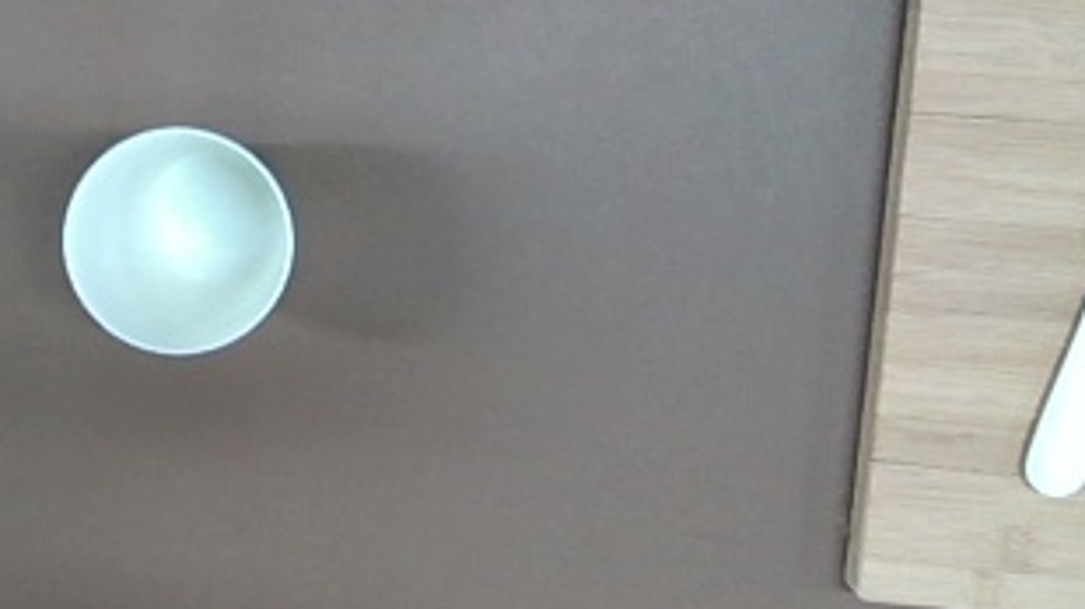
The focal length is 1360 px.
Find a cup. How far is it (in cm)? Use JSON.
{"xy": [180, 225], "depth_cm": 52.7}
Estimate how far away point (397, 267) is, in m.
0.526
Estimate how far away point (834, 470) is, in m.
0.521
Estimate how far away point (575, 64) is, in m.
0.513
